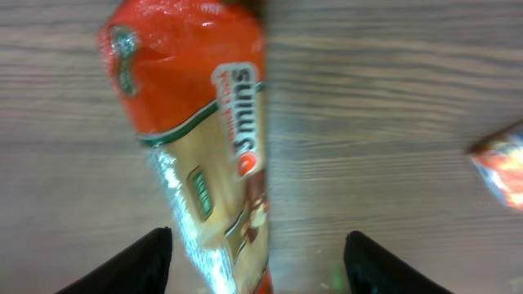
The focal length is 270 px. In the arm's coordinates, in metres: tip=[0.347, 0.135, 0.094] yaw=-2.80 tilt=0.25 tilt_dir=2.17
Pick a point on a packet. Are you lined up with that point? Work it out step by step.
Packet: pixel (496, 154)
Going straight down, the gripper lands at: (249, 105)
Offset right in the picture: about 0.173 m
Offset up in the picture: about -0.034 m
Picture right, in the arm's axes = (cos(yaw), sin(yaw)) = (cos(-2.80), sin(-2.80)) = (-0.942, -0.335)
Picture up, in the arm's axes = (-sin(yaw), cos(yaw)) = (0.335, -0.942)
Move = offset right * picture right + offset up * picture up = 0.173 * (-0.942, -0.335) + (-0.034) * (0.335, -0.942) = (-0.174, -0.026) m
Goal = tip + move = (0.347, 0.135) + (-0.174, -0.026) = (0.173, 0.109) m
Length of the move = sqrt((-0.174)^2 + (-0.026)^2) = 0.176 m
Lined up (within 0.02 m)? 0.176 >= 0.02, so no
